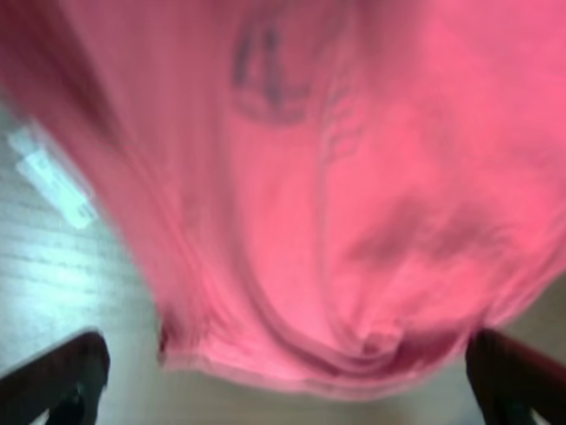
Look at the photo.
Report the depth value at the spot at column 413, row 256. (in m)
The depth is 0.243 metres.
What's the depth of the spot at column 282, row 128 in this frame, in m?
Looks like 0.164 metres.
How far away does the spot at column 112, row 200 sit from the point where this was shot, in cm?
Depth: 14.8 centimetres.
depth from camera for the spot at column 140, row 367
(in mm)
Its depth is about 195 millimetres.
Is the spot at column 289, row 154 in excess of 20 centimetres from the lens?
No.
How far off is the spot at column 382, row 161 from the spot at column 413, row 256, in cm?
roughly 7.8 centimetres
